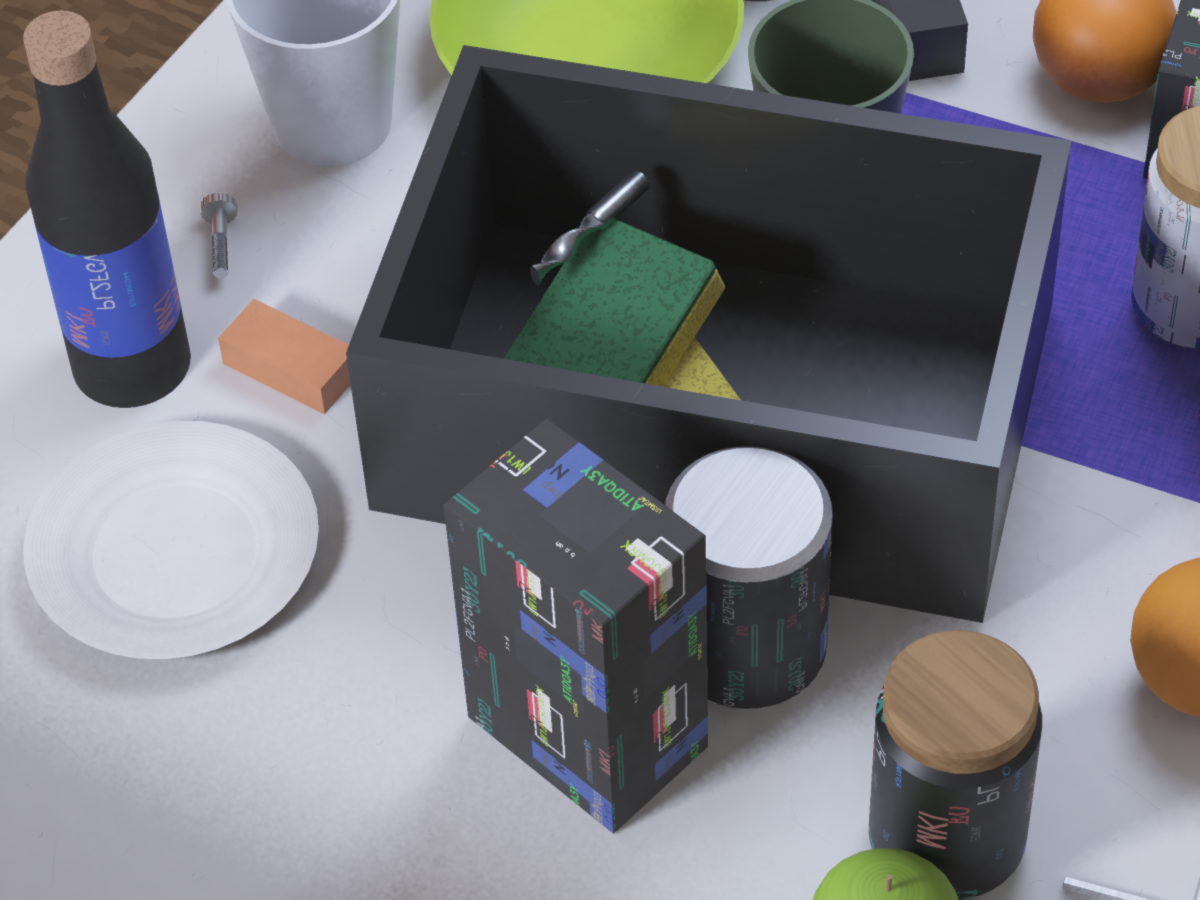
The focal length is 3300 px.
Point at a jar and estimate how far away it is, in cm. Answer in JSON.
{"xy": [957, 757], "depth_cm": 136.1}
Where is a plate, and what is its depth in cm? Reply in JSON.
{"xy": [170, 539], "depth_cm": 158.3}
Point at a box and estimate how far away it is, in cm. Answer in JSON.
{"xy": [581, 623], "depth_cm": 136.2}
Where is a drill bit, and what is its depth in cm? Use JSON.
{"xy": [592, 222], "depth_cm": 159.5}
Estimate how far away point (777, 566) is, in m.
1.433
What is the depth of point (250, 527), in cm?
158.6
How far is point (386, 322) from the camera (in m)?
1.514
